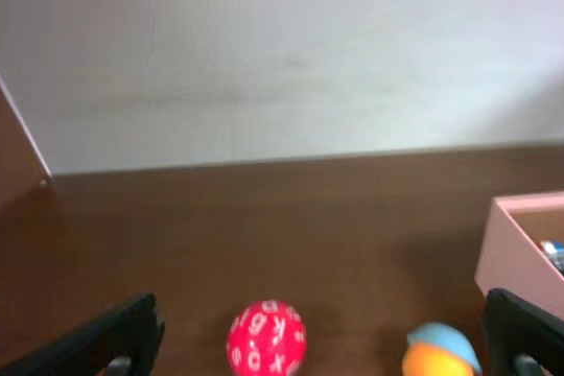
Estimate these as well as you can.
Query: If the ball were slid straight toward the duck, would it move left or right across the image?
A) right
B) left
Result: A) right
Query: Moving a pointer rightward across the image, is the duck reached after the ball?
A) yes
B) no
Result: A) yes
